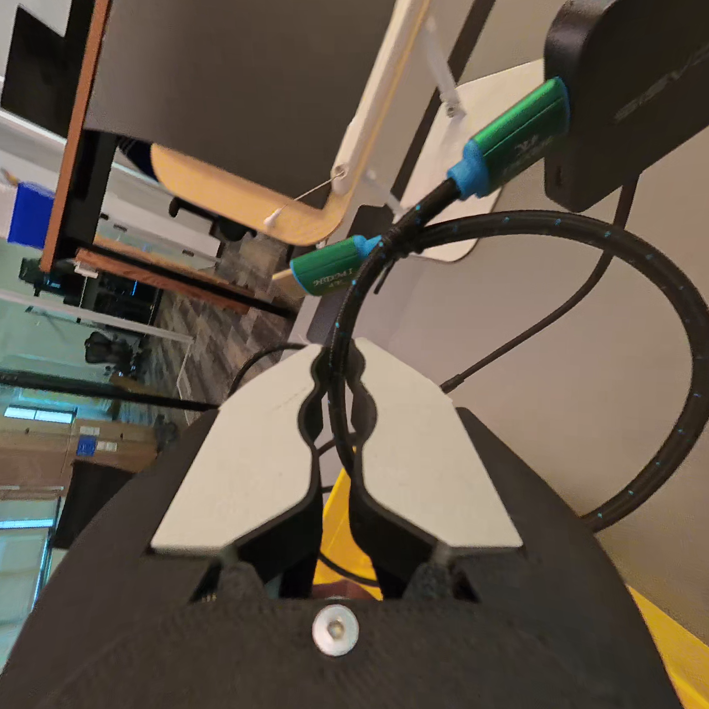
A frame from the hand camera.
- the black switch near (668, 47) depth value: 103 millimetres
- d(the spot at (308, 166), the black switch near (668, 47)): 322 millimetres
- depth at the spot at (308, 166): 378 millimetres
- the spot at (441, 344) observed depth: 444 millimetres
